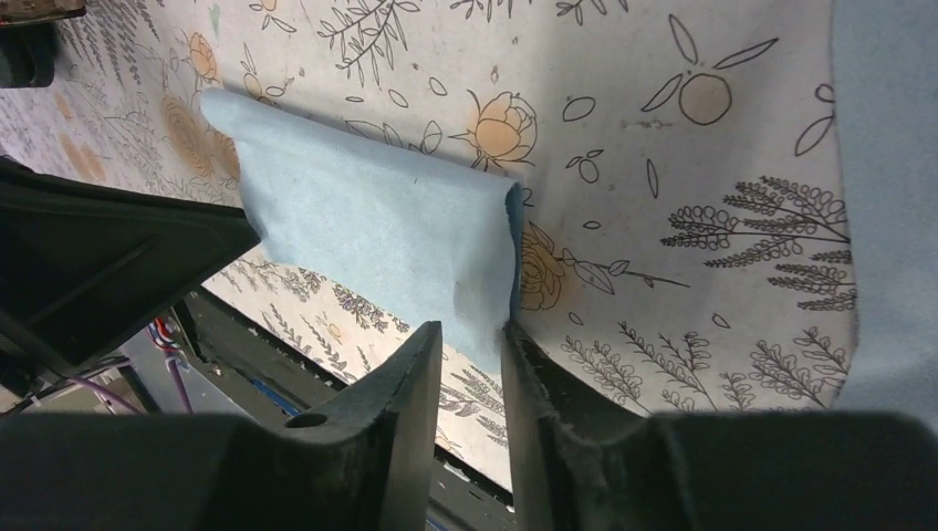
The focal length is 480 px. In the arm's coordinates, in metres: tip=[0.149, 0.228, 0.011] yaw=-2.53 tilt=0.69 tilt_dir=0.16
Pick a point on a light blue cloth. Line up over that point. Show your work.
Light blue cloth: at (370, 212)
Going straight down, the gripper lands at: (482, 320)
Gap right in the picture ≈ -0.046 m
Gap up in the picture ≈ 0.025 m
Picture right, in the arm's axes = (cos(yaw), sin(yaw)) = (cos(-2.53), sin(-2.53)) = (-0.819, -0.574)
Picture up, in the arm's axes = (-sin(yaw), cos(yaw)) = (0.574, -0.819)
Move = gap right * picture right + gap up * picture up = -0.046 * (-0.819, -0.574) + 0.025 * (0.574, -0.819) = (0.052, 0.006) m
Goal = tip + move = (0.149, 0.228) + (0.052, 0.006) = (0.201, 0.234) m
Distance to move = sqrt(0.052^2 + 0.006^2) = 0.052 m
Already lined up (within 0.02 m)? 0.052 >= 0.02, so no
